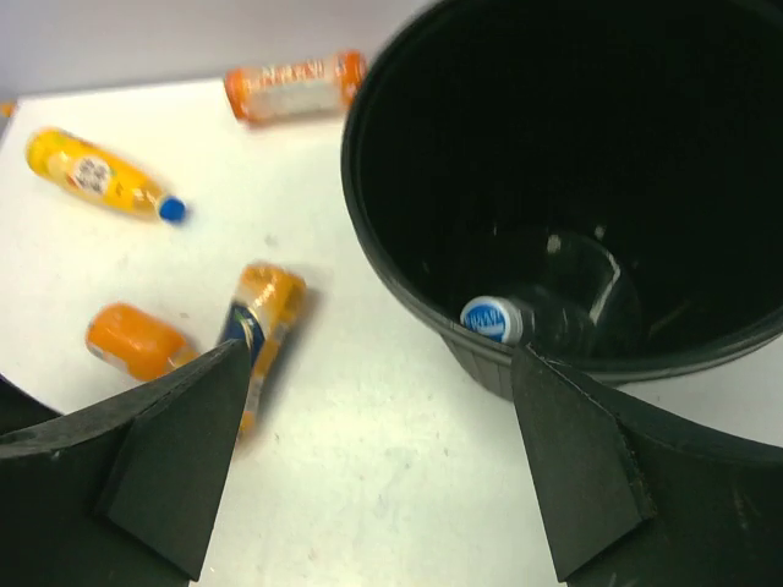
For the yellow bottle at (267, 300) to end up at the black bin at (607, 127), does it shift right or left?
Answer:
right
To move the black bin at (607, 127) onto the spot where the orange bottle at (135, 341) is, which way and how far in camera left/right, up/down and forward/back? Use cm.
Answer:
41.3 cm to the left, then 17.1 cm down, then 12.1 cm forward
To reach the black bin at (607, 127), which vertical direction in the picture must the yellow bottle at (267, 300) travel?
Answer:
up
